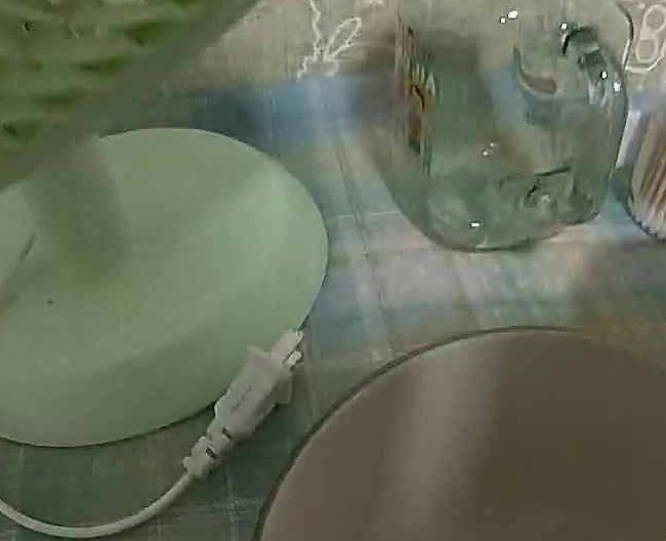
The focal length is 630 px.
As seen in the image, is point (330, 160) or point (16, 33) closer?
point (16, 33)

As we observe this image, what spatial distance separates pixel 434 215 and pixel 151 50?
0.524 feet

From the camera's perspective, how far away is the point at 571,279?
0.824 ft

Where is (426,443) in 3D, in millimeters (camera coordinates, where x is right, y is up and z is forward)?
(20, -37, 130)

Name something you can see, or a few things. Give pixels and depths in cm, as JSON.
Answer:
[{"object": "green fan", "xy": [127, 290], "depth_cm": 21.9}]

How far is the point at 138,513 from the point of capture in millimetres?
173

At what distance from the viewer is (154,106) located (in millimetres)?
335

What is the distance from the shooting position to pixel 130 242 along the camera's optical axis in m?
0.233

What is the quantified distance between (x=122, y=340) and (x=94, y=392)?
0.066 feet

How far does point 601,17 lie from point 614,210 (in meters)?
0.122

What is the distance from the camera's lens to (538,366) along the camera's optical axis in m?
0.136

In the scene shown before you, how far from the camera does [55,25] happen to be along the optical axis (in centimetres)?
8.5

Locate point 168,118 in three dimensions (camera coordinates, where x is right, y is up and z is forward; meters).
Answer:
(-0.086, 0.085, 0.327)

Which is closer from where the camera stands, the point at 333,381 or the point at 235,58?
the point at 333,381

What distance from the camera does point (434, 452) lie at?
131 millimetres

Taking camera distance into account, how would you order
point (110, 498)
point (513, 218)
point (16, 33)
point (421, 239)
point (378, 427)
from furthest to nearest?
point (421, 239) > point (513, 218) > point (110, 498) > point (378, 427) > point (16, 33)

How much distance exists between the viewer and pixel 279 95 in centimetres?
33.8

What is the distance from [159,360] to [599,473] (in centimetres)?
14.0
